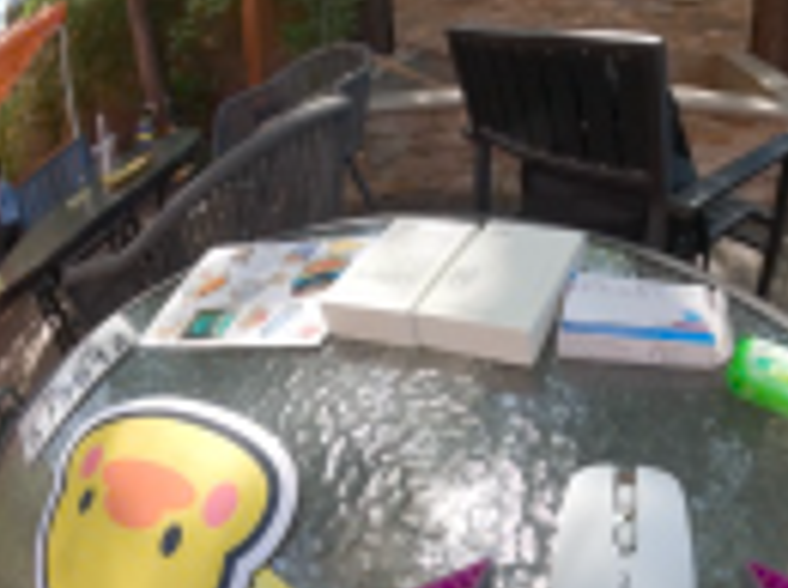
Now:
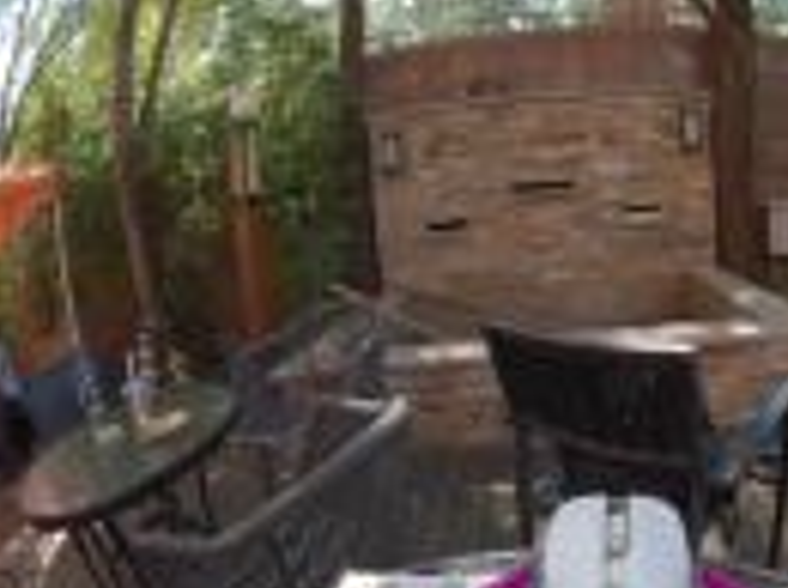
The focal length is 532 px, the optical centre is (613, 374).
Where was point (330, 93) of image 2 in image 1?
out of view
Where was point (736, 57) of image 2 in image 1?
out of view
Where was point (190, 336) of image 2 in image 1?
[195, 112]
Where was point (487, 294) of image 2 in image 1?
hidden
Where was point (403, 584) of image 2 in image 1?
[257, 252]
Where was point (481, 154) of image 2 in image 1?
out of view
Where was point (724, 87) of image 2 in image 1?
out of view
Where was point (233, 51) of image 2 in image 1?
out of view
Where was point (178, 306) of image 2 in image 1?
[183, 86]
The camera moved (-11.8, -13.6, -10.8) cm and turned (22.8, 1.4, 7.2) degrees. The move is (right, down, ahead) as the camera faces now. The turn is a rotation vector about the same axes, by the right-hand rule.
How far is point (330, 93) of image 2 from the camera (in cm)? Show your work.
In image 1: out of view, so can't triangulate
Estimated depth ~ 278.9 cm
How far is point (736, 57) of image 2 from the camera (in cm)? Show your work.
In image 1: out of view, so can't triangulate
Estimated depth ~ 337.7 cm
